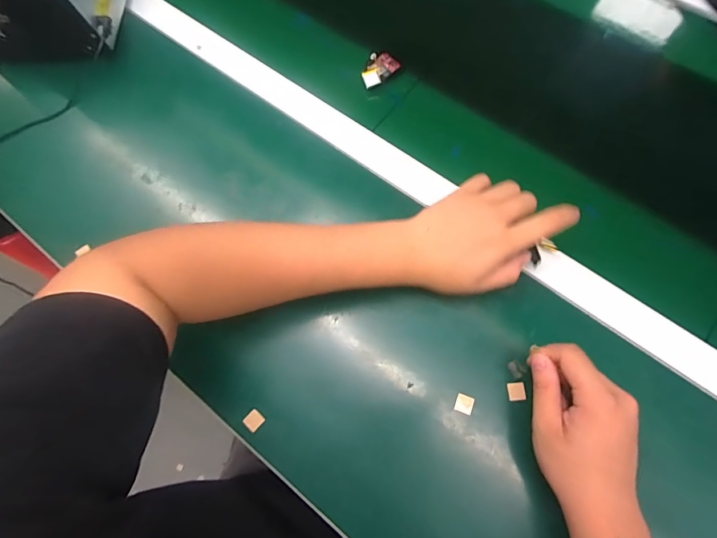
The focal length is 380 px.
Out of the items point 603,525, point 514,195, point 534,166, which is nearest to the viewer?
point 603,525

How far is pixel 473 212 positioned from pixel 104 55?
1.676ft

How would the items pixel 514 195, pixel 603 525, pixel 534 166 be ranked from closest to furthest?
pixel 603 525
pixel 514 195
pixel 534 166

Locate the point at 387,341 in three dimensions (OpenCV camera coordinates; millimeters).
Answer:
(31, 74, 388)

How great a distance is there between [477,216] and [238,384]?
10.83 inches

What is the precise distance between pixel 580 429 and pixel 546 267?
0.156 m

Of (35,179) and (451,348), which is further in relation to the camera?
(35,179)

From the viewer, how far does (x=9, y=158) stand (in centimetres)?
49.6

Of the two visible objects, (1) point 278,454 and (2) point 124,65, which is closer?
(1) point 278,454

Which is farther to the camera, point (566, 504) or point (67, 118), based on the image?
point (67, 118)

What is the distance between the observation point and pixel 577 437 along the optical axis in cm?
27.0

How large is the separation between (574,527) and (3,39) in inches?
31.56

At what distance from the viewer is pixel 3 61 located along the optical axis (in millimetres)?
524

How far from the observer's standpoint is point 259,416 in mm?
370

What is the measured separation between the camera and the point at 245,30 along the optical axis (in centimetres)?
79.9

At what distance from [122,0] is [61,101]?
0.155 meters

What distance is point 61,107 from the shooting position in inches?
20.36

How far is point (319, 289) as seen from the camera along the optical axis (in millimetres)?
349

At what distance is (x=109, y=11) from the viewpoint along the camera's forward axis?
0.499 metres

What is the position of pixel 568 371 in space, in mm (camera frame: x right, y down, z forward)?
(164, 80, 287)

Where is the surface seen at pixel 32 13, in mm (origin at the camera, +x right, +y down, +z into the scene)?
(-407, -320, 510)

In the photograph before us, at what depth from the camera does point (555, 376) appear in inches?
11.63

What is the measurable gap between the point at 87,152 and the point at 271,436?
0.425 meters
